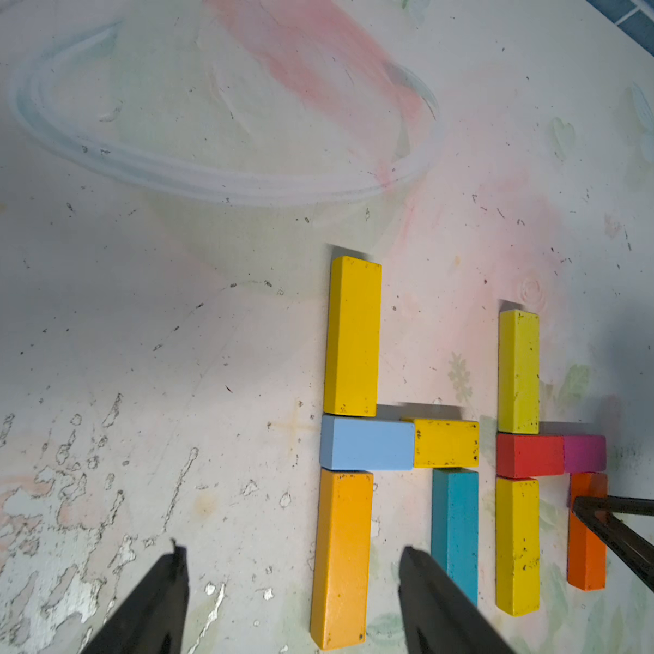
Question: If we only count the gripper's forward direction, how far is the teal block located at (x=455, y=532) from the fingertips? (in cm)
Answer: 10.5 centimeters along the approach axis.

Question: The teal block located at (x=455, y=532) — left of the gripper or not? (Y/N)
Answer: N

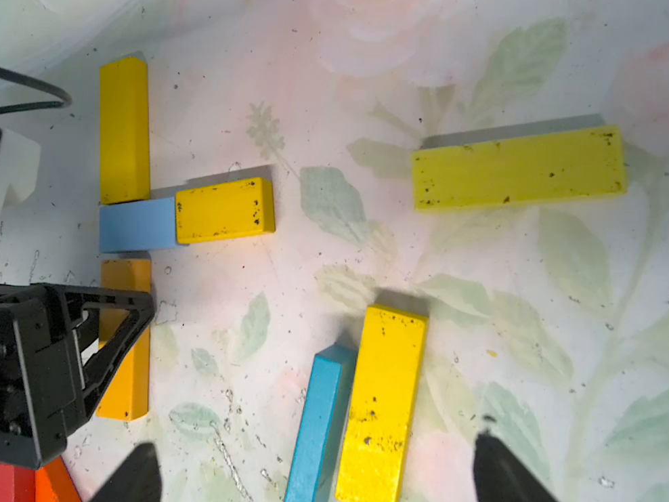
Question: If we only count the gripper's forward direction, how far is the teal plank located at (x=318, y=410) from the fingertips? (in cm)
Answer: 9.1 centimeters along the approach axis.

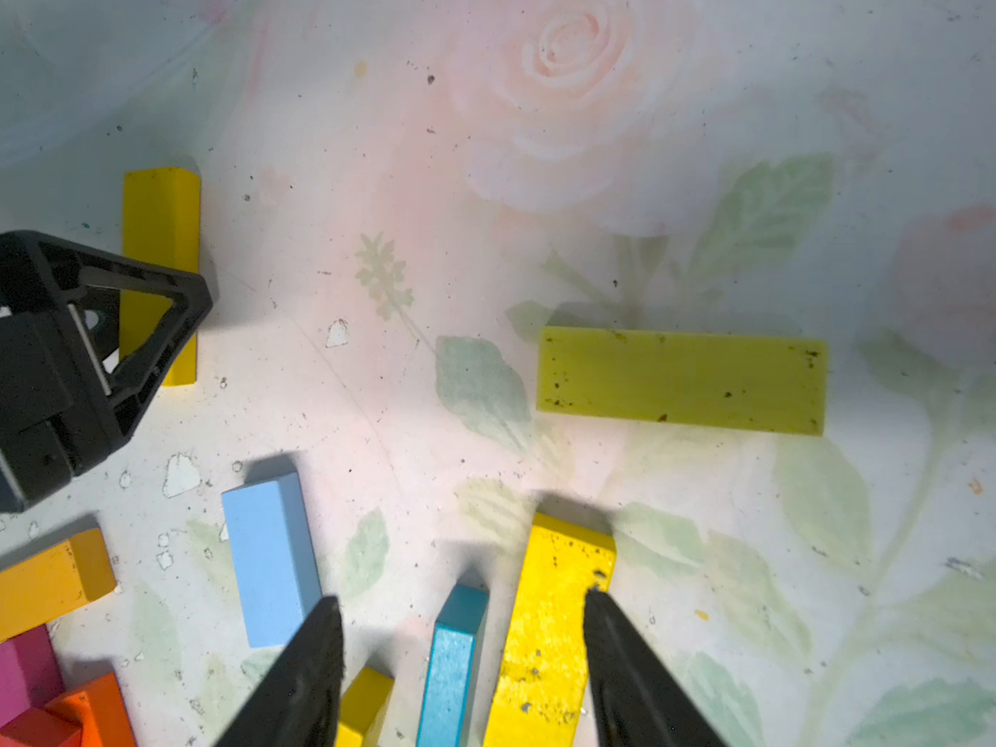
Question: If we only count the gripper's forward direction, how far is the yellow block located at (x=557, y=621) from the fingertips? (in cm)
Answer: 4.7 centimeters along the approach axis.

